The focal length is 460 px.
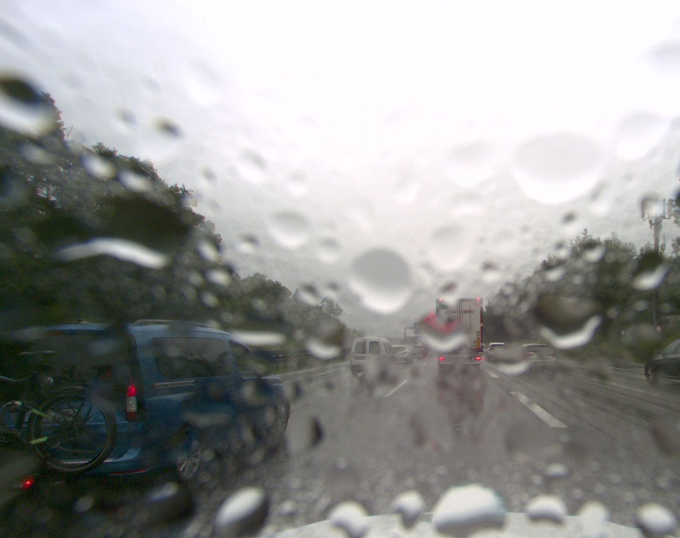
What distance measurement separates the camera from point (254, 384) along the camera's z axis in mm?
7058

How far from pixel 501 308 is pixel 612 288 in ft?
132

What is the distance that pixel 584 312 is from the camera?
5232cm

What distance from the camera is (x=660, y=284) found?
56.7m

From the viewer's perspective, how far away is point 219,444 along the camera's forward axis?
5905 millimetres

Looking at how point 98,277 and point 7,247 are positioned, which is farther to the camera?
point 98,277

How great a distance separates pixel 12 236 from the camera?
174 ft

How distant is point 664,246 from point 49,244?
69646 millimetres

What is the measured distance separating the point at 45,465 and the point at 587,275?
6132cm

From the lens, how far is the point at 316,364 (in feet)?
120

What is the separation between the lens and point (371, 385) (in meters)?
21.0

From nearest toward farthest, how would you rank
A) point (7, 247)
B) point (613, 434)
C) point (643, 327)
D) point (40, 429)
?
point (40, 429)
point (613, 434)
point (643, 327)
point (7, 247)

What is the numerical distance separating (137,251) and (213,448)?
67144mm

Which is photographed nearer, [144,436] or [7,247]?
[144,436]

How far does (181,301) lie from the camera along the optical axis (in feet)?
252

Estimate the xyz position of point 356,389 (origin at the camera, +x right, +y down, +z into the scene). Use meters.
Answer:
(0.88, 5.55, 21.12)

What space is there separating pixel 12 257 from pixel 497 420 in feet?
163

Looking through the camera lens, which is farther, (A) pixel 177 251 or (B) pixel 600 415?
(A) pixel 177 251

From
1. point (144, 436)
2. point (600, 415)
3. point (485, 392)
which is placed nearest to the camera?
point (144, 436)

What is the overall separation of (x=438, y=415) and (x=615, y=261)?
145 feet

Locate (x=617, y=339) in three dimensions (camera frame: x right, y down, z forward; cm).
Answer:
(3288, 774, 4779)

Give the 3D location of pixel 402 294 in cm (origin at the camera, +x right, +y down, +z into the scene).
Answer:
(355, 135, 2493)

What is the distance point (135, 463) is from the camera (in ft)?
14.7
